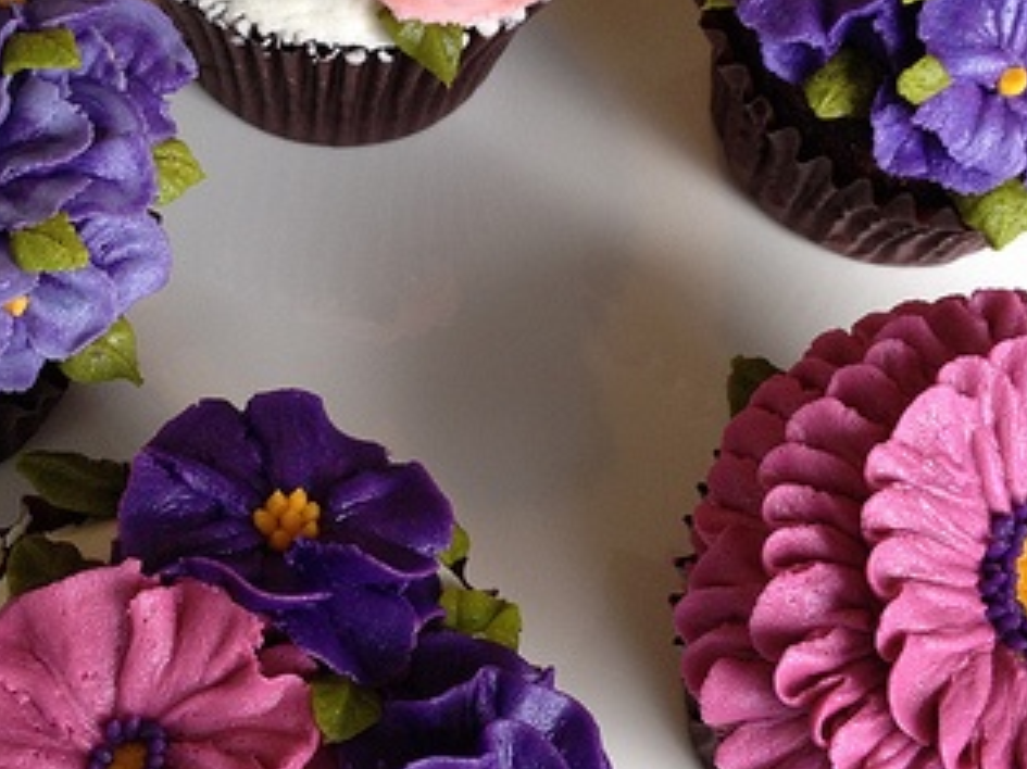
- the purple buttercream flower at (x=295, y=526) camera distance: 31.1 cm
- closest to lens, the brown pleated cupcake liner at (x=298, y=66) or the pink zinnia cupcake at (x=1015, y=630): The pink zinnia cupcake
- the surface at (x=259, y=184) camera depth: 38.1 cm
